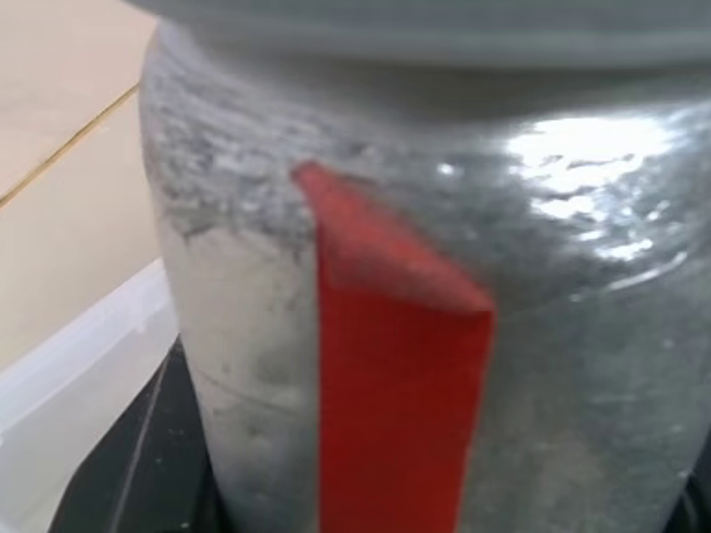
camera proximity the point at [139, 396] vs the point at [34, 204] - the point at [139, 396]
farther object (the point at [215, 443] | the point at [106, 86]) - the point at [106, 86]
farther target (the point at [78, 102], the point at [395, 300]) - the point at [78, 102]
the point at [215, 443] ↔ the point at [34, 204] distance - 27cm
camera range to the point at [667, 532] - 6cm
